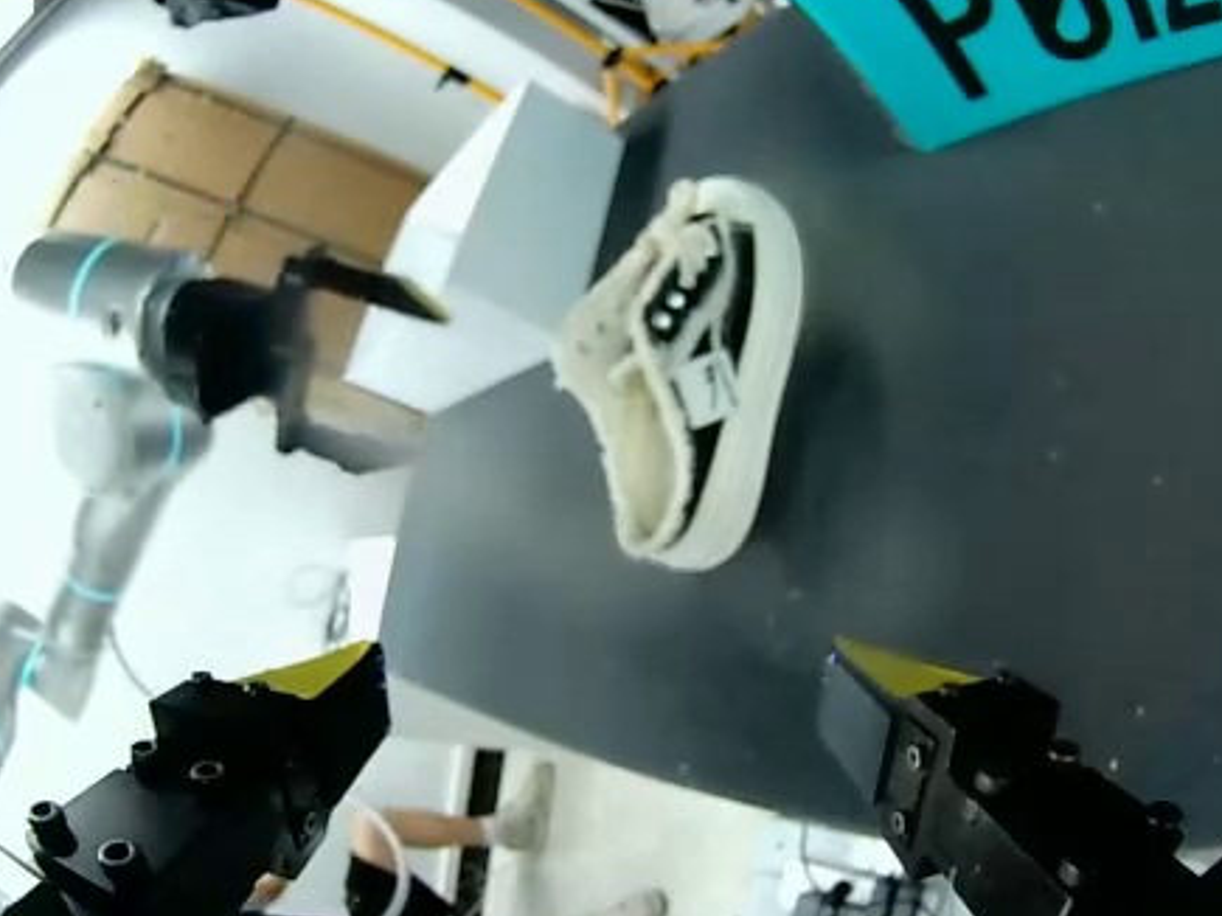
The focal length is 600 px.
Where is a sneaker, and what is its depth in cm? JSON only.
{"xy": [678, 369], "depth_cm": 30.6}
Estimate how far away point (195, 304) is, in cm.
27.5
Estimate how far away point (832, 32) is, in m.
0.237
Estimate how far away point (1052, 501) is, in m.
0.194
